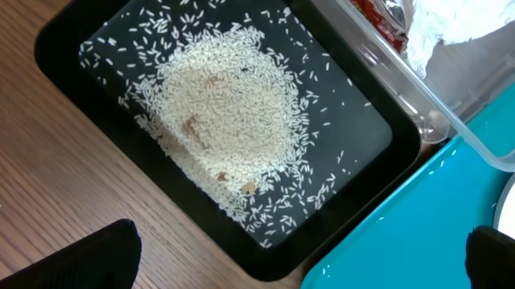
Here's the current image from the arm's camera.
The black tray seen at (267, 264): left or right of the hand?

I'd say left.

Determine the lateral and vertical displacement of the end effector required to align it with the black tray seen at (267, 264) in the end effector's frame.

The gripper should go 3.4 cm to the left and 18.4 cm down.

